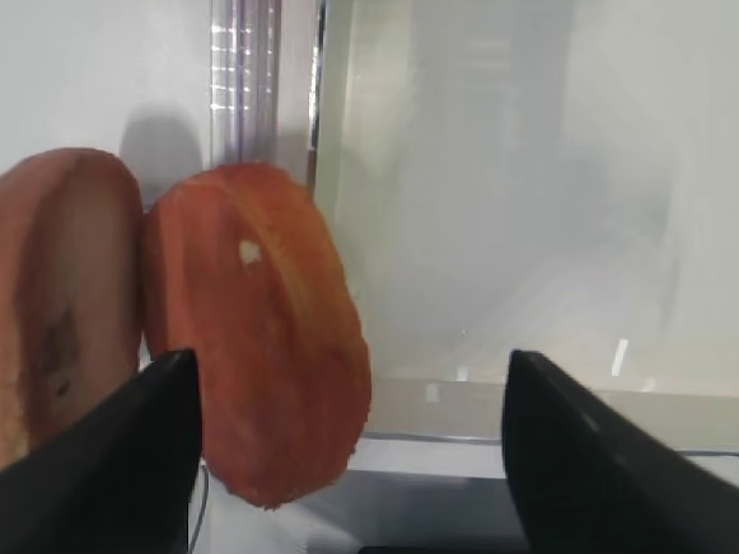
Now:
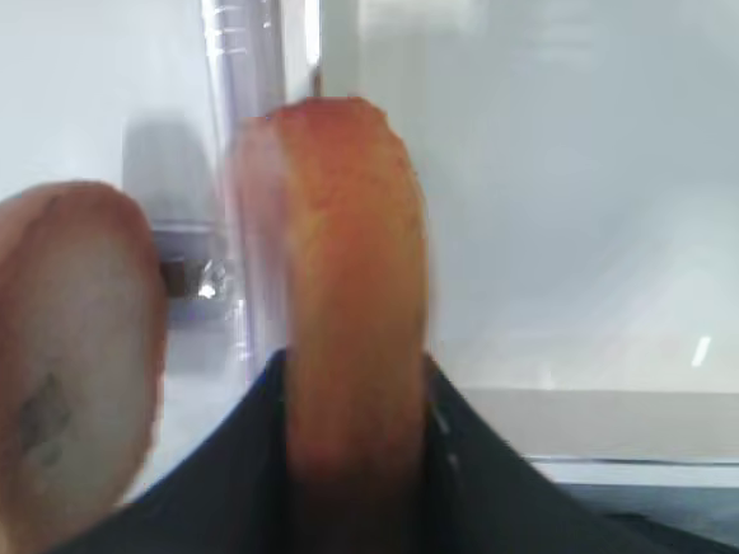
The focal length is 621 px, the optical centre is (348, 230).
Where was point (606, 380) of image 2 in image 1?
hidden
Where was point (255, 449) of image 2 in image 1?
on the gripper
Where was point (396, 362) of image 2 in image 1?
moved
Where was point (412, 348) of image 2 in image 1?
moved
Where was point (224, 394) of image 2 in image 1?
hidden
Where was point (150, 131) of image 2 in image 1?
[150, 124]
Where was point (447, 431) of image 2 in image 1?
on the gripper
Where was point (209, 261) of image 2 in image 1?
moved
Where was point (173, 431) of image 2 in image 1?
hidden
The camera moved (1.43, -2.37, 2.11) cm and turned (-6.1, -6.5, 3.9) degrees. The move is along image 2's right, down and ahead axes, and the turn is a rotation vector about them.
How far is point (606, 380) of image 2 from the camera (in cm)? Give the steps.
Match in image 1: hidden, so can't triangulate
Depth by eye ≈ 21.3 cm
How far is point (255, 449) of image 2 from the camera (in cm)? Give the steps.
Match in image 1: it moves with the camera, so can't triangulate
Depth by eye ≈ 8.1 cm
